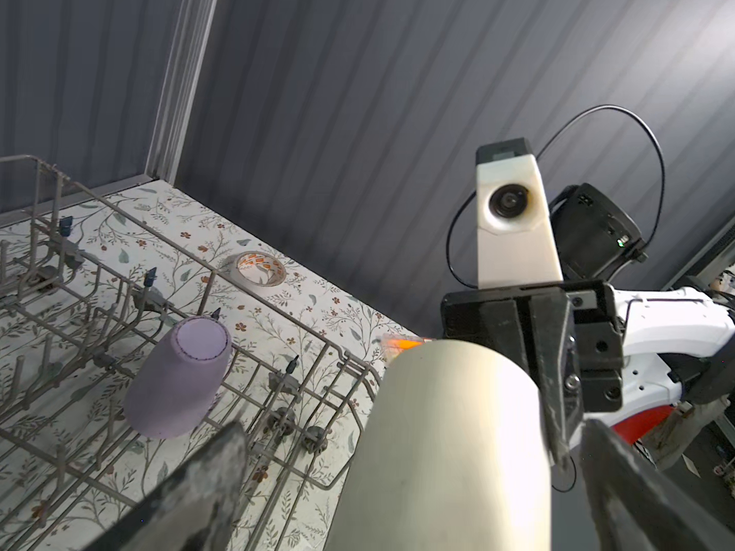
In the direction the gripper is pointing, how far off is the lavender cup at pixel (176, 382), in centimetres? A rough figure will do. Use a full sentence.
Along the tool axis, the lavender cup at pixel (176, 382) sits beyond the tool tip by 17 centimetres.

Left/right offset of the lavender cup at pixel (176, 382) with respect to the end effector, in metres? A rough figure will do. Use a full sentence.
To line the gripper up with the lavender cup at pixel (176, 382), it needs to move 0.21 metres left.

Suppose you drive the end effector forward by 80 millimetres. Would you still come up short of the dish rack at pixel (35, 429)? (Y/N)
Y

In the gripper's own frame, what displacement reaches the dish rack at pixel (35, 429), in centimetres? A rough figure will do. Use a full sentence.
The fingertips will meet the dish rack at pixel (35, 429) after a gripper-frame move of 36 centimetres left, 21 centimetres down and 16 centimetres forward.

